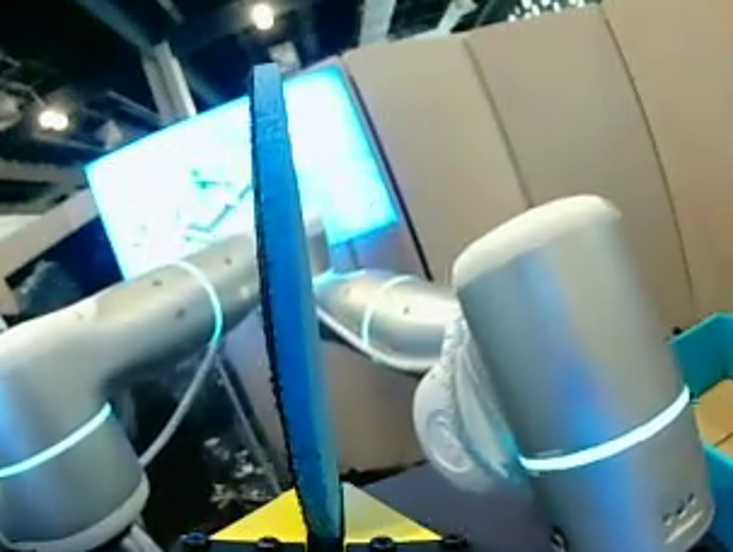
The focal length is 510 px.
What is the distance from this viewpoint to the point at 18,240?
220.6cm

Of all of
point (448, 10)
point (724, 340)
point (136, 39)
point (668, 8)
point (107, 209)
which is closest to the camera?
point (724, 340)

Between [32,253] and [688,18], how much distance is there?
3.608 meters

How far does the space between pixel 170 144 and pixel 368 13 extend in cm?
484.9

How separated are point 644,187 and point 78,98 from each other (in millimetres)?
5659

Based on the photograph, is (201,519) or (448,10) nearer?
(201,519)

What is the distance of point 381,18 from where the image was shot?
18.920ft

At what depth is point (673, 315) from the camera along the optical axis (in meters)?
2.389

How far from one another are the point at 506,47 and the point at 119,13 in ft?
13.464

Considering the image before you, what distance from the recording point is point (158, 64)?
5054 mm

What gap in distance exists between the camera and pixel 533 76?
2200mm

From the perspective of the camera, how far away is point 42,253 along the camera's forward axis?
7.190ft

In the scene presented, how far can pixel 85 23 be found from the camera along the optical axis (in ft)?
13.981

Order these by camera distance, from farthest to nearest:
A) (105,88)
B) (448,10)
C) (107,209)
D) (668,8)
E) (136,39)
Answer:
(448,10), (105,88), (136,39), (668,8), (107,209)

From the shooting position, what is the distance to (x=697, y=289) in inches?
92.87

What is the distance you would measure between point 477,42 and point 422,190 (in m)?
0.814

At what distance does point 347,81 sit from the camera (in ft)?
6.100

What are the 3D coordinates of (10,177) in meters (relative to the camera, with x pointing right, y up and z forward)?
(-4.337, 1.274, 5.089)

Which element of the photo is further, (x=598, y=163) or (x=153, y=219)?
(x=598, y=163)

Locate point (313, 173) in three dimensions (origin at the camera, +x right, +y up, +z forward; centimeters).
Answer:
(-19.3, 38.1, 185.4)

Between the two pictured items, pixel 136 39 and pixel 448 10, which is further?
pixel 448 10

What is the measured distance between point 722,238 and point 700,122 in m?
0.615

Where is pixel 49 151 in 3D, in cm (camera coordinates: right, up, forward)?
(-385.4, 159.1, 526.5)
